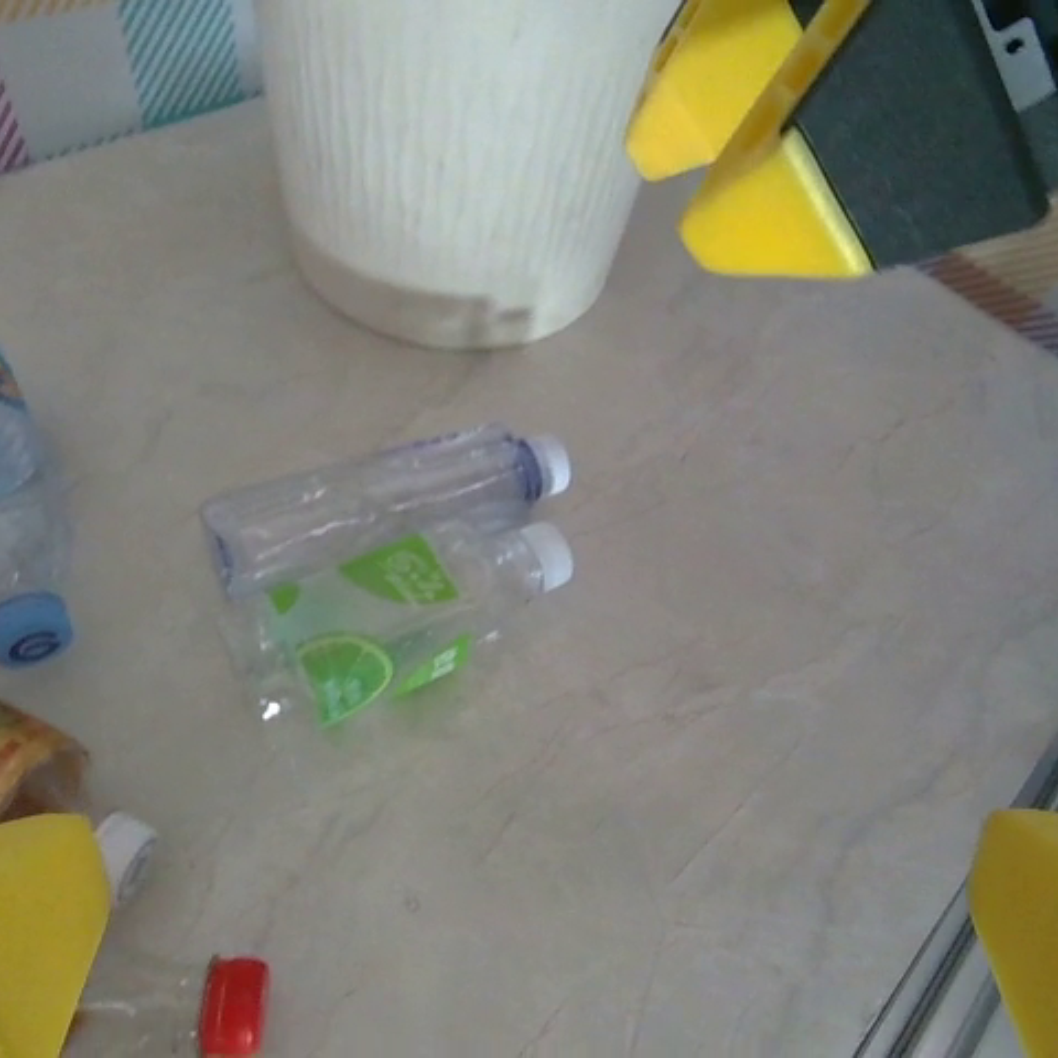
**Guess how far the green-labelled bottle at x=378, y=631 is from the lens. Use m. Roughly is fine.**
about 0.35 meters

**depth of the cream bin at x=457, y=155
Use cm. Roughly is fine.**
about 42 centimeters

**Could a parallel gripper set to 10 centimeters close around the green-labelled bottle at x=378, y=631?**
yes

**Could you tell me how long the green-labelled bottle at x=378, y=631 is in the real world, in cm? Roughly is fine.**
about 16 centimeters

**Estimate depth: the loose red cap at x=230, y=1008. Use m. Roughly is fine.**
about 0.28 meters

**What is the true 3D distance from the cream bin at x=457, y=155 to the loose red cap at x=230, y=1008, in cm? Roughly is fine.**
about 37 centimeters

